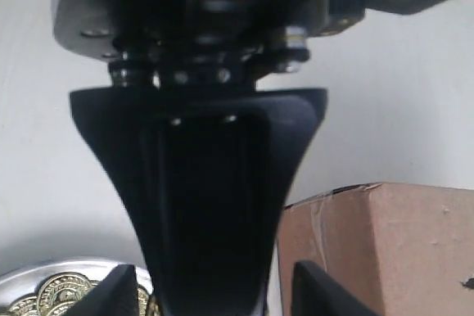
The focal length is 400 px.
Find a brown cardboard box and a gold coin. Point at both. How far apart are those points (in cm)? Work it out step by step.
Brown cardboard box: at (395, 243), depth ≈ 24.5 cm
Gold coin: at (65, 286), depth ≈ 25.2 cm
Gap across the image ≈ 20.3 cm
Depth gap = 25.2 − 24.5 = 0.7 cm
Straight-line distance = √(gap across the image² + depth gap²) = √(20.3² + 0.7²) = 20.3 cm
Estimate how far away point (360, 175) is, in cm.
39.2
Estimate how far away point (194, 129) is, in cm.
8.0
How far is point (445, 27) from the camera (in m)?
0.51
